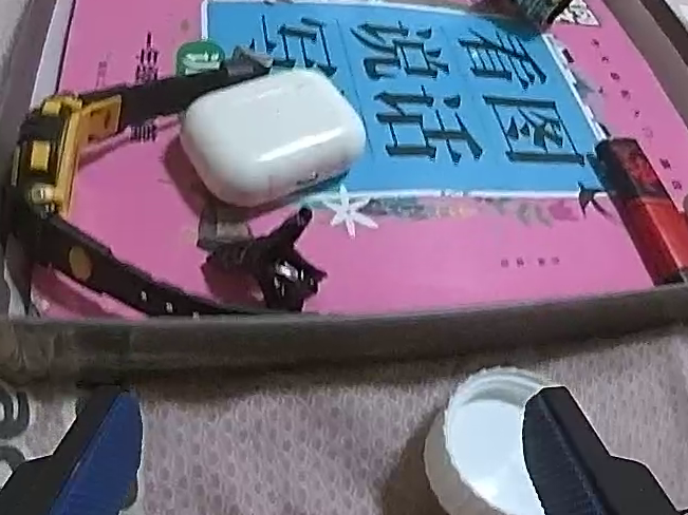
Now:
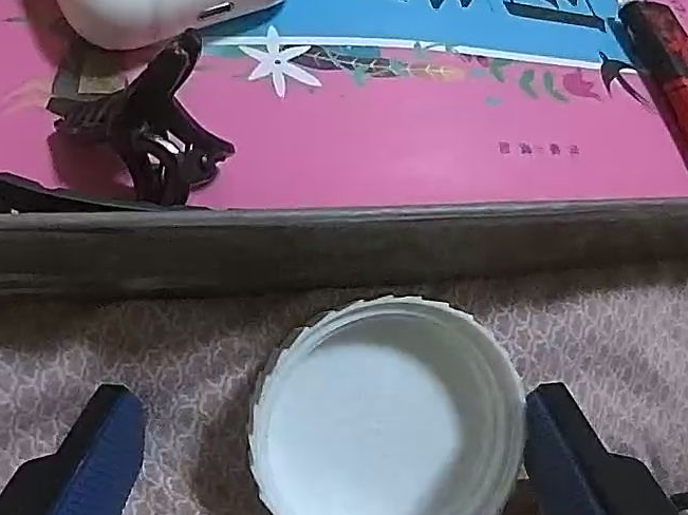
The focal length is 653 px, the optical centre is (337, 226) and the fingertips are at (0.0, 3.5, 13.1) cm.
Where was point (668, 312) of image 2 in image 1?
[634, 371]
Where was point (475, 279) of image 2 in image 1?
[485, 352]
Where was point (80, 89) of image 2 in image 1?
[218, 232]
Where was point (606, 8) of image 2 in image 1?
[585, 146]
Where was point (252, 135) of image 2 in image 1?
[335, 264]
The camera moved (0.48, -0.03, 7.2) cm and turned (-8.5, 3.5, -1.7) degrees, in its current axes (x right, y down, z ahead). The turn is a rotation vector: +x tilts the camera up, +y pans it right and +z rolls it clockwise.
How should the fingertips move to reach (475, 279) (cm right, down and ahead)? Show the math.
Match in image 1: (485, 352)
Lens distortion: too large to triangulate
Depth ~ 13.5 cm
Right of the camera = (x - centre x) * depth / focal length = (475 - 337) * 13.5 / 653 = 2.9 cm
Down from the camera = (y - centre y) * depth / focal length = (279 - 226) * 13.5 / 653 = 1.1 cm
Offset = (right, down, depth) - fingertips = (2.9, 1.1, 13.5) - (0.0, 3.5, 13.1) = (2.9, -2.4, 0.4) cm
Between the fingers? no
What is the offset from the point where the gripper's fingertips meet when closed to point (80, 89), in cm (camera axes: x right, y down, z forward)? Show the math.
Match in image 1: (218, 232)
Lens distortion: too large to triangulate
Depth ~ 13.0 cm
Right of the camera ~ -5.5 cm
Down from the camera ~ -2.9 cm
Offset = (right, down, depth) - fingertips = (-5.5, -2.9, 13.0) - (0.0, 3.5, 13.1) = (-5.5, -6.4, -0.1) cm
Between the fingers? no
